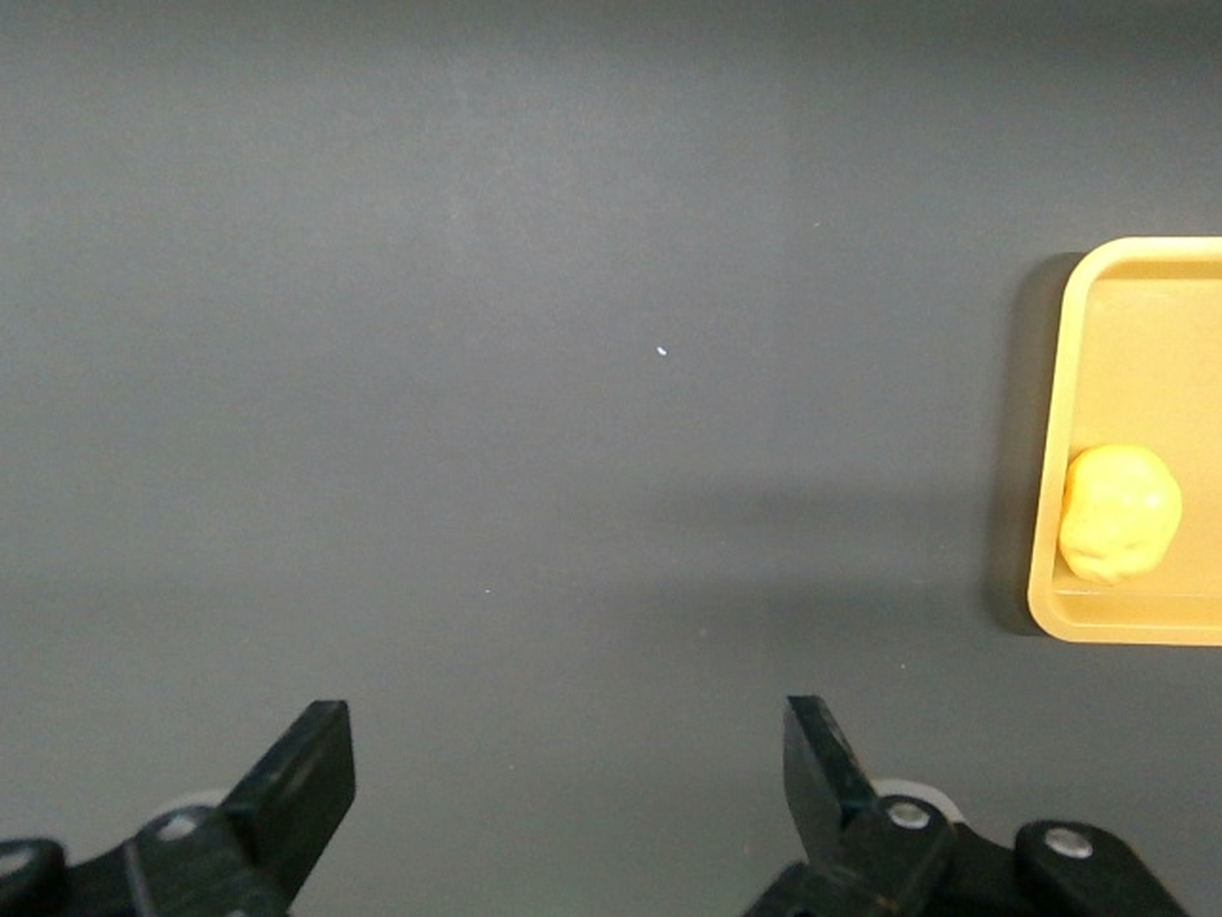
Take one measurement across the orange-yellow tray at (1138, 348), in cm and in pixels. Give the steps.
Actual span ≈ 26.3 cm
Edge pixels: (1125, 239), (1125, 640)
Apparent span = 640 - 239 = 401 px
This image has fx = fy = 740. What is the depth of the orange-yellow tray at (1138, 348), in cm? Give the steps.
Distance = focal length * actual span / apparent span = 740 * 26.3 / 401 = 48.5 cm
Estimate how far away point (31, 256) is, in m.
0.51
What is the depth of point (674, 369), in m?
0.50
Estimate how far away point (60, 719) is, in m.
0.59
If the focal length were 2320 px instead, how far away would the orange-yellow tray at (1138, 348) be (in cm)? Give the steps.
Distance = focal length * actual span / apparent span = 2320 * 26.3 / 401 = 152.2 cm
